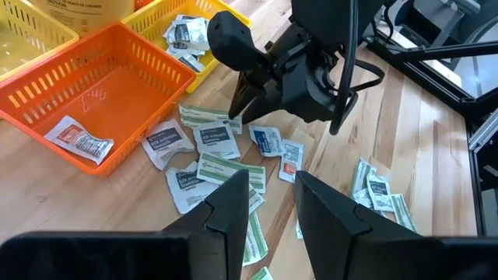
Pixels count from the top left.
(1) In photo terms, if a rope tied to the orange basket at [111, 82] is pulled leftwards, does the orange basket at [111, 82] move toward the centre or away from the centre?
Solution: away from the centre
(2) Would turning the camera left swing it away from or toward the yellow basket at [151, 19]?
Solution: toward
